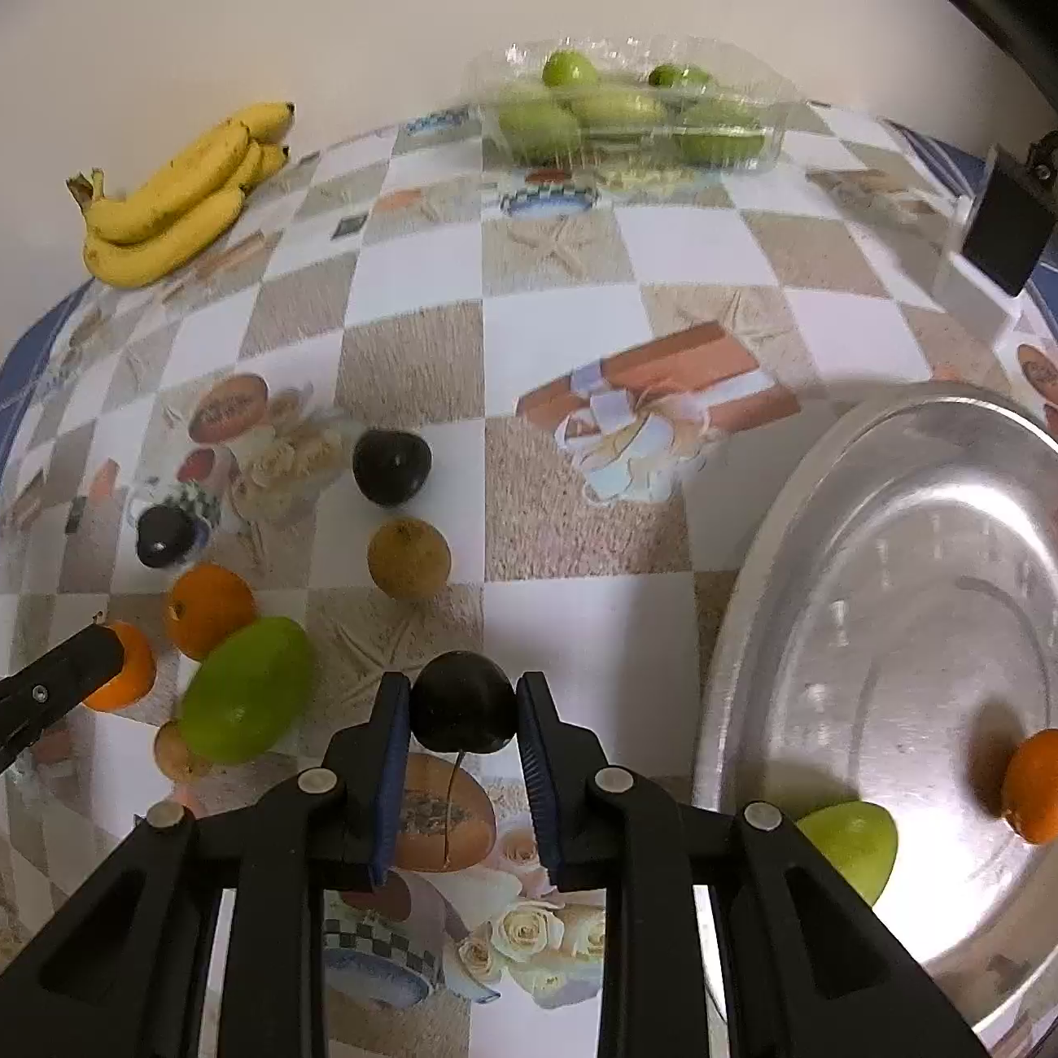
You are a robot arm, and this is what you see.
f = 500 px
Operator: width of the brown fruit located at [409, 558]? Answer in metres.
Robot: 0.026 metres.
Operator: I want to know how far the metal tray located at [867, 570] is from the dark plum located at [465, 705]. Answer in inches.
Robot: 5.3 inches.
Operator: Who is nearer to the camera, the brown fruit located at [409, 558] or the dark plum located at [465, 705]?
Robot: The dark plum.
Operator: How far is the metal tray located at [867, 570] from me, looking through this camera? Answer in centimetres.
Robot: 12.1 centimetres.
